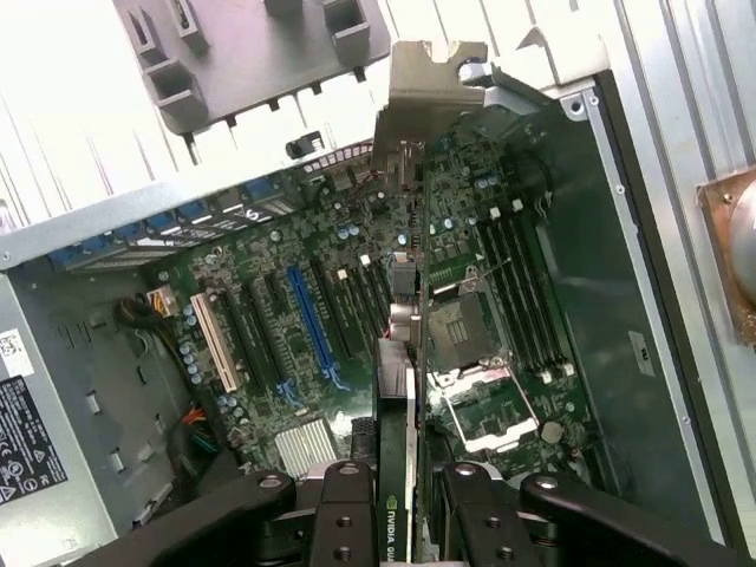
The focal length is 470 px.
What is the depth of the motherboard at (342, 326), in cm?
40.2
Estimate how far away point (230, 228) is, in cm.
35.9
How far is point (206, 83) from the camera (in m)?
0.396
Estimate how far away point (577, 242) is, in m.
0.332
